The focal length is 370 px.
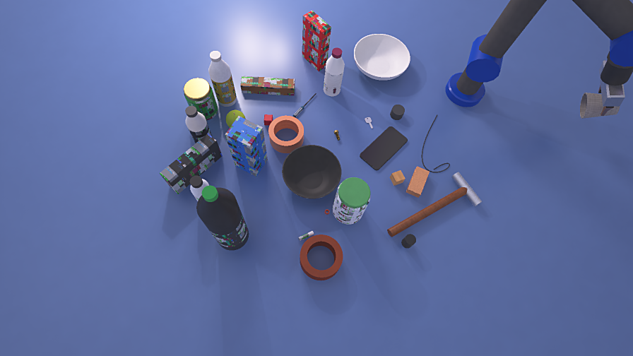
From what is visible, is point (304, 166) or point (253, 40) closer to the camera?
point (304, 166)

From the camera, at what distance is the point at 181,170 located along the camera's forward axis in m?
1.00

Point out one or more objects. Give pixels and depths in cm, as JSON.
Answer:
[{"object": "bottle", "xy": [333, 73], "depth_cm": 113.7}, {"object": "cylinder", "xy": [408, 241], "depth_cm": 100.4}, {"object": "phone", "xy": [383, 147], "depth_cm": 115.9}]

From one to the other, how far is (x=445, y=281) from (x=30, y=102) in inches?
54.00

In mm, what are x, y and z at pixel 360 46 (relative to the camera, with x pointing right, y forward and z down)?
(155, 1296, -463)

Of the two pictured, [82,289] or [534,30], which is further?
[534,30]

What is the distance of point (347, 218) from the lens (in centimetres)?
100.6

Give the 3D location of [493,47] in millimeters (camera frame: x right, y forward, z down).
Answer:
(500, 1044, -368)

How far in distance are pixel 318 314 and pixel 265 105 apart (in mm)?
667

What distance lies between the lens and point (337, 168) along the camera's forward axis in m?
1.08

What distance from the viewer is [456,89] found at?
4.060 ft

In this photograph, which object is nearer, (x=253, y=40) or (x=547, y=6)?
(x=253, y=40)

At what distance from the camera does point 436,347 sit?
3.063ft

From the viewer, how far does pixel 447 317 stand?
96.5 cm

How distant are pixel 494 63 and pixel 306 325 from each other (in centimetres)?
89.8

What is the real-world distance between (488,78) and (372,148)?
40.7 centimetres

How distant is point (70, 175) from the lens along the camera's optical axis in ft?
3.53

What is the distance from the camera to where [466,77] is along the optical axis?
1179 mm
